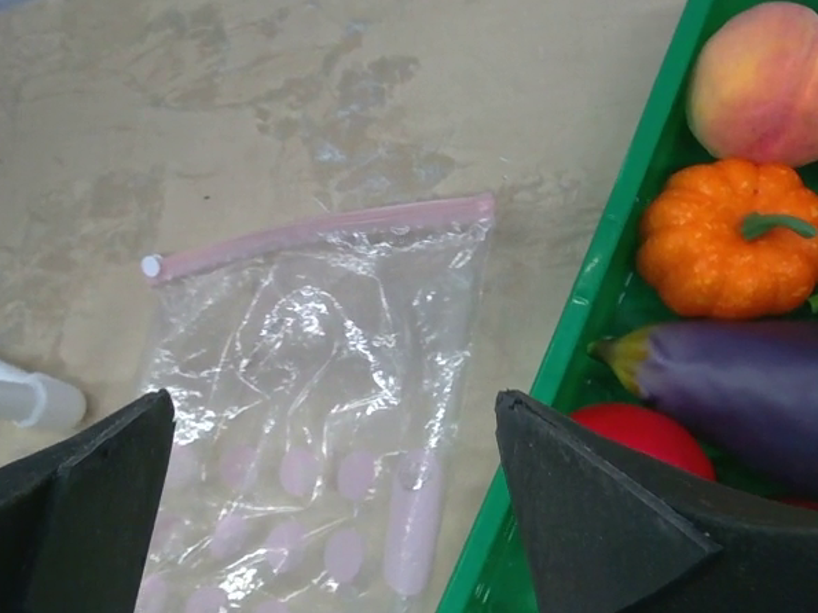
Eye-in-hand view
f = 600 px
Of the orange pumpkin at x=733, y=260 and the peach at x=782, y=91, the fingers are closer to the orange pumpkin.
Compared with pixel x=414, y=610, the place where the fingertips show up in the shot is higher.
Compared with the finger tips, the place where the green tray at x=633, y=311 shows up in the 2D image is higher.
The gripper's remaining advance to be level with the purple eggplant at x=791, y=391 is 6 centimeters.
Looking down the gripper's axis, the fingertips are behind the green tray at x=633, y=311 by 14 centimeters.
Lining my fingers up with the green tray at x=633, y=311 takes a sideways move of 16 centimeters right.
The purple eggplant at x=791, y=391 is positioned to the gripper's right.
